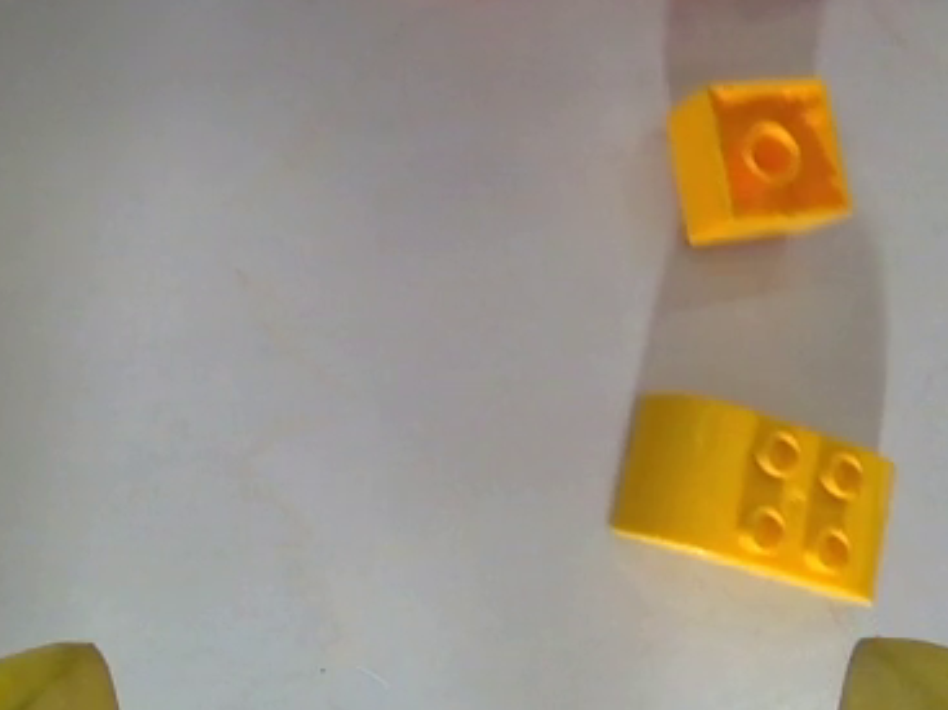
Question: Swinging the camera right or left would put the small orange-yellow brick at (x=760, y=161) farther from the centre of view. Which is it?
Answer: Left.

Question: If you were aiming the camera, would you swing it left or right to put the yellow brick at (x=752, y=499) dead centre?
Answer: Right.

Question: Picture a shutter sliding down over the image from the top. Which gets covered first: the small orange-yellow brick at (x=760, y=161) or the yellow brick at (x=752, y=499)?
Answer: The small orange-yellow brick.

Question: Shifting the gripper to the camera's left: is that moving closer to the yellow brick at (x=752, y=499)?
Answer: No.

